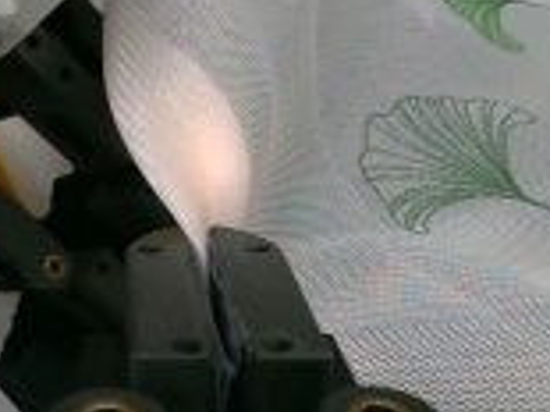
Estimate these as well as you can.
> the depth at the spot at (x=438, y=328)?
0.224 metres
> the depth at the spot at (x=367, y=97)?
0.273 metres
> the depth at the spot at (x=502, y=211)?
0.264 metres
